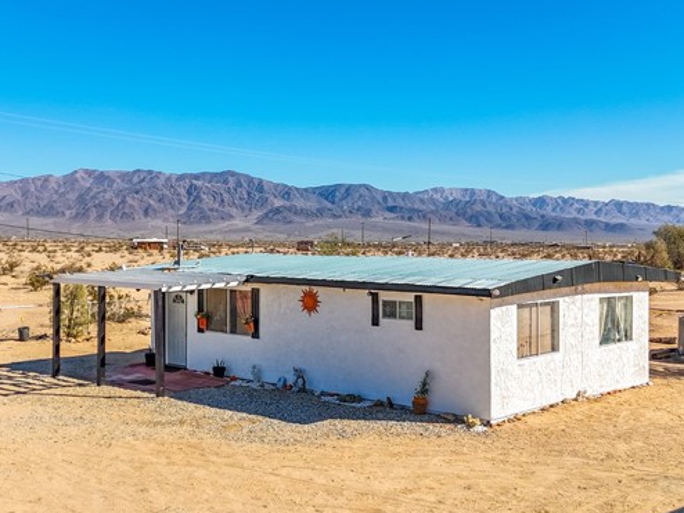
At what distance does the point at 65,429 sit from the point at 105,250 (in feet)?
216

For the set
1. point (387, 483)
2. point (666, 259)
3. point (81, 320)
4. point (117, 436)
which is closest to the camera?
point (387, 483)

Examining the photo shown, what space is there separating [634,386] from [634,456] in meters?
5.98

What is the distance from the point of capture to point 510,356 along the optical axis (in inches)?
556

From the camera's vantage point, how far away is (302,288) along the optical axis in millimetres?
16789

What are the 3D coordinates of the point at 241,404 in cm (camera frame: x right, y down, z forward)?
(-206, 304, 1543)

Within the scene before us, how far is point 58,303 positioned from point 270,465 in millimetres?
9671

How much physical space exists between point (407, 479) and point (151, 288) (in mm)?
7839

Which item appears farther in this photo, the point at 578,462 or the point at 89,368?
the point at 89,368

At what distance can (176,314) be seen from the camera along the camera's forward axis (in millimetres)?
19860

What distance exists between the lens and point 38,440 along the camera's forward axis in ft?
41.2

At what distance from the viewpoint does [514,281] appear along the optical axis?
541 inches

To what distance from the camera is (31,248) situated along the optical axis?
7590 centimetres

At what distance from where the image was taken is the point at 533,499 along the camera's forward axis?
31.9 feet

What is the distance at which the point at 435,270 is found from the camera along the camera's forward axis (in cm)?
1638

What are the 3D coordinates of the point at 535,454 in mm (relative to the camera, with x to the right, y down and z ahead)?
(3032, 3110, 11857)

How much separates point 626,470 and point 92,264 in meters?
49.8

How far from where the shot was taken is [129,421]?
1405 centimetres

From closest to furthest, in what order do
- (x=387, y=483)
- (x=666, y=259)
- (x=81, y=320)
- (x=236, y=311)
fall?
(x=387, y=483)
(x=236, y=311)
(x=81, y=320)
(x=666, y=259)

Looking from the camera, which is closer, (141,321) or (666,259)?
(141,321)

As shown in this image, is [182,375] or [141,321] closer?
[182,375]

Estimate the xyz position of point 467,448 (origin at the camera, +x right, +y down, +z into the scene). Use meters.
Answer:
(2.02, 3.10, 12.16)

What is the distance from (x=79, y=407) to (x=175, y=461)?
462 cm
